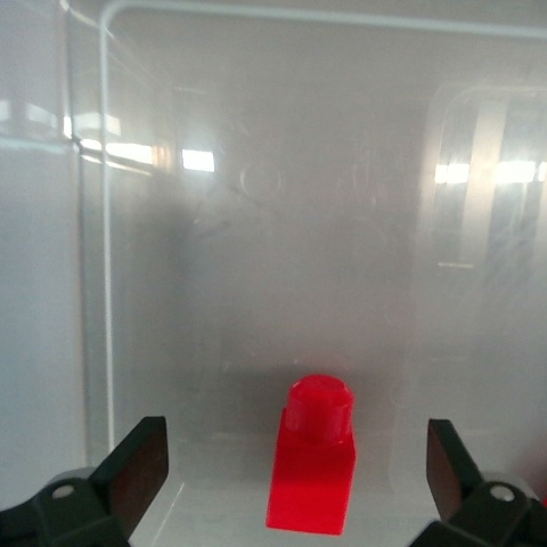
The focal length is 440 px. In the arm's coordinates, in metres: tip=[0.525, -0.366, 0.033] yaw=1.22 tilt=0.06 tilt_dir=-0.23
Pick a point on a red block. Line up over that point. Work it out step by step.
Red block: pixel (312, 463)
Going straight down, the gripper lands at: (297, 442)
Gap right in the image ≈ 0.005 m
Gap up in the image ≈ -0.008 m
Image right, in the arm's axes = (cos(yaw), sin(yaw)) = (cos(1.22), sin(1.22)) = (0.344, 0.939)
Image up, in the arm's axes = (-sin(yaw), cos(yaw)) = (-0.939, 0.344)
Move = gap right · image right + gap up · image up = 0.005 · (0.344, 0.939) + (-0.008) · (-0.939, 0.344) = (0.009, 0.002) m
New position = tip + move = (0.525, -0.366) + (0.009, 0.002) = (0.534, -0.364) m
Distance to move = √(0.009² + 0.002²) = 0.009 m
Lined up before moving (within 0.02 m)? 0.009 < 0.02, so yes
